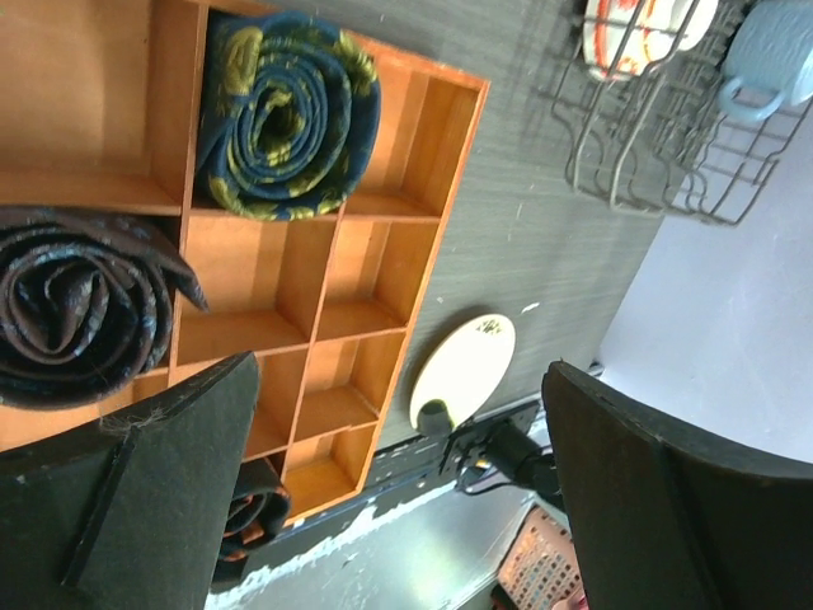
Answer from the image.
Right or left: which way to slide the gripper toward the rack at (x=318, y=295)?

left

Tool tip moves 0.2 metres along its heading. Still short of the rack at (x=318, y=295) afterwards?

no

